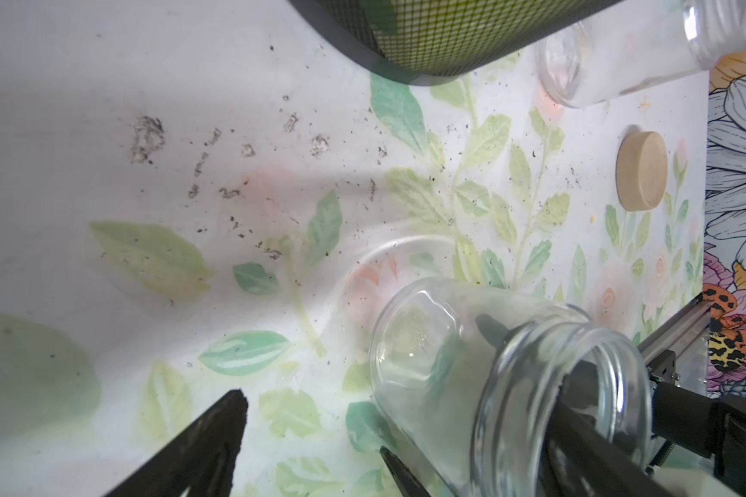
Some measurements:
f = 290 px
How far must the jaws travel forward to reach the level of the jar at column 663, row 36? 5.9 inches.
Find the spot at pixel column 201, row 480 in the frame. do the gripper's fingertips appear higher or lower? Higher.
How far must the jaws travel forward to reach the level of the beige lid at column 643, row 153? 10.0 inches.
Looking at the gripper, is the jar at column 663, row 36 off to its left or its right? Right.
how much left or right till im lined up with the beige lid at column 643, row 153 Right by 10.6 inches.
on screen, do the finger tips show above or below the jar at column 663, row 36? Below.
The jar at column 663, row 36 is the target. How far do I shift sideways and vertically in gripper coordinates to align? Right by 6.6 inches; up by 4.5 inches.
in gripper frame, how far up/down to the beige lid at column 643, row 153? Up by 1.1 inches.
